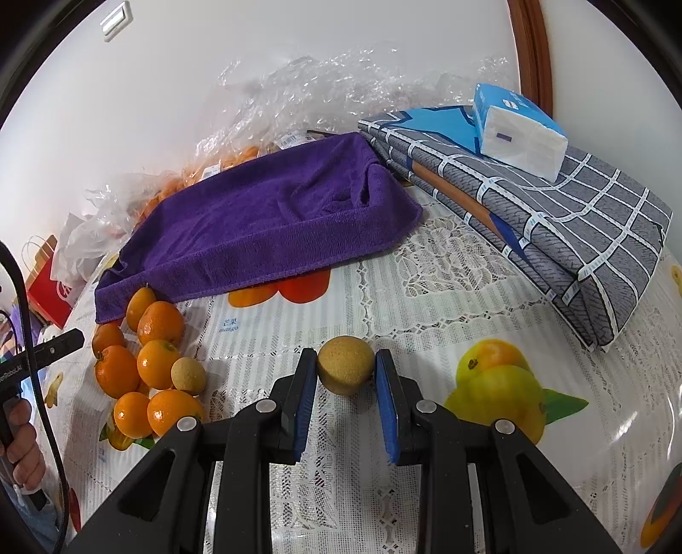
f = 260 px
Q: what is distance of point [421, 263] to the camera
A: ~6.6 inches
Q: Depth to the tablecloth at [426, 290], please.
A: ~6.0 inches
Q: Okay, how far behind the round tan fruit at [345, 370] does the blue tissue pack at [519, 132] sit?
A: ~2.3 inches
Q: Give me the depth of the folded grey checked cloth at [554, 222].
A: ~4.6 inches
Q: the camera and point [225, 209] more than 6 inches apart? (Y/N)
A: Y
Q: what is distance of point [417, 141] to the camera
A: ~7.9 inches
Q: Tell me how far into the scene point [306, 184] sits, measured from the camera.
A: ~10.6 inches
